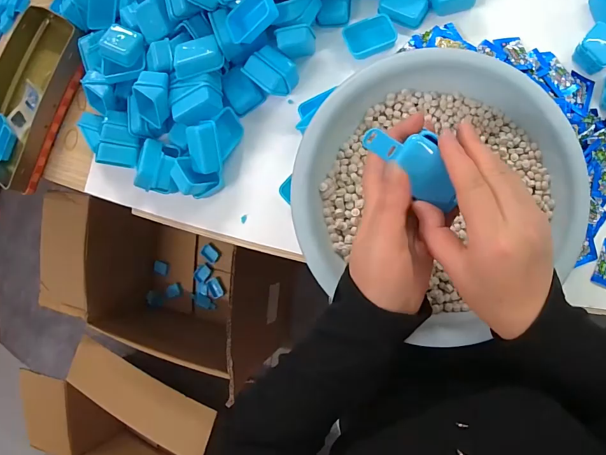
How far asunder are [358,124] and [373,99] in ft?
0.102

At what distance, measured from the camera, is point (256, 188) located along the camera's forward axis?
0.447 meters

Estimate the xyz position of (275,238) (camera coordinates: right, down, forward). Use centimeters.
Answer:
(-3.1, 1.2, 43.8)

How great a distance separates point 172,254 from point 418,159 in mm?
1125

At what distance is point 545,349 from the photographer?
27.3cm

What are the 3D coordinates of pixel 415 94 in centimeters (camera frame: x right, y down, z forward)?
(10.9, -13.3, 36.5)

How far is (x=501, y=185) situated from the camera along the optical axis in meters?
0.223

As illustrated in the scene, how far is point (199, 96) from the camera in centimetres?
40.0

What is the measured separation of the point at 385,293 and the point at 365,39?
0.307 metres

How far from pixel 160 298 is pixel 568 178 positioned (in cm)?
120.8

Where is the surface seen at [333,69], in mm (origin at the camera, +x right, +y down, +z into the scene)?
(31, -186, 439)

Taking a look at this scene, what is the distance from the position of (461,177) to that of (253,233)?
266 mm

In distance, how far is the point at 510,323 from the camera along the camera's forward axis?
23.3 cm

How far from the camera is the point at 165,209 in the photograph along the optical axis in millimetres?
472

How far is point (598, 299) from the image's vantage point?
13.57 inches

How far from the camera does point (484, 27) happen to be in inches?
15.03

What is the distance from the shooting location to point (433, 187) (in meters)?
0.255

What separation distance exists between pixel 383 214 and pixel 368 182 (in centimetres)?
3.4
